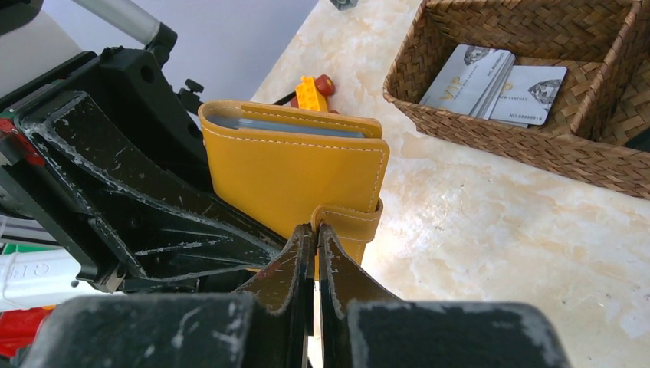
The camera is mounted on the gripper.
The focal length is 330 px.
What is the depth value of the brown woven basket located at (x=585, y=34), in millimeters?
238mm or so.
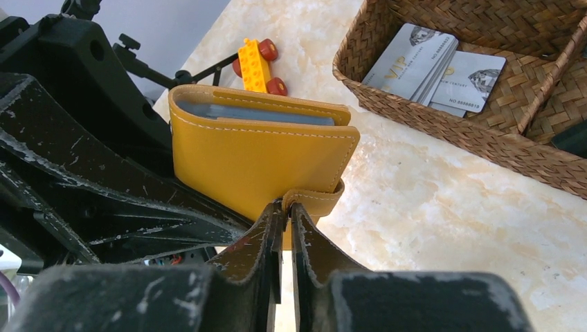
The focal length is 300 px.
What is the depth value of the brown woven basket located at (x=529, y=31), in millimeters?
225mm or so.
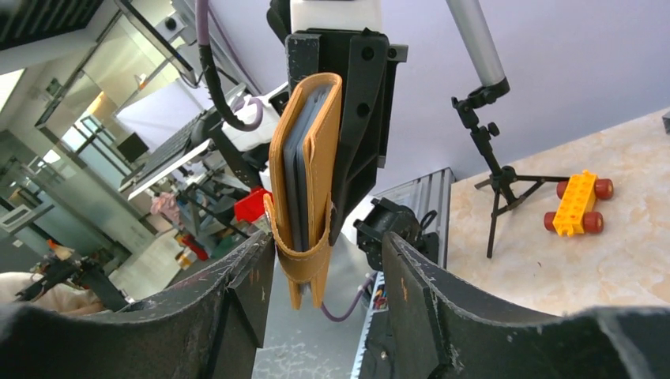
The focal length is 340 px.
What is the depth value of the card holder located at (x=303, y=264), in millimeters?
151mm or so.
